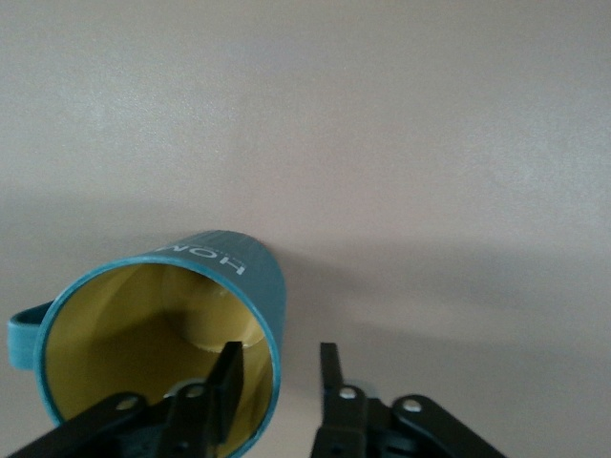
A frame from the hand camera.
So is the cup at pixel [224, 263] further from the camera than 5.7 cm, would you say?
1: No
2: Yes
2
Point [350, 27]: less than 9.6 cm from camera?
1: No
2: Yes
1
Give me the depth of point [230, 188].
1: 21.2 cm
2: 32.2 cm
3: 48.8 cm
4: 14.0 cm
1
